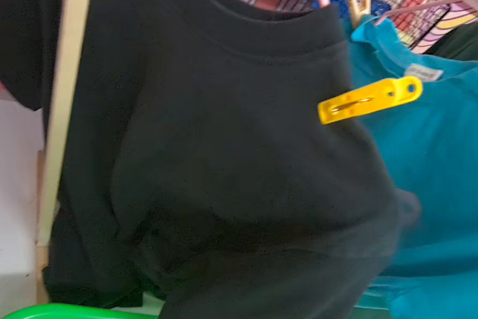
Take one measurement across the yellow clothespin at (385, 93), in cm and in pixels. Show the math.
Physical span: about 5.5 cm
Edge pixels: (318, 113), (422, 83)
Apparent span = sqrt((422 - 318)^2 + (113 - 83)^2) = 108 px
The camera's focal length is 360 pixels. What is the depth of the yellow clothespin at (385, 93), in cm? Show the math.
Depth = focal length * physical span / apparent span = 360 * 5.5 / 108 = 18.3 cm
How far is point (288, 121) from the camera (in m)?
0.217
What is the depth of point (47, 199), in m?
0.390
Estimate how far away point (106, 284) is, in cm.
45.5
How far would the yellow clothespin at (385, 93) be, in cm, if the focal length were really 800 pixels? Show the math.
Depth = focal length * physical span / apparent span = 800 * 5.5 / 108 = 40.7 cm
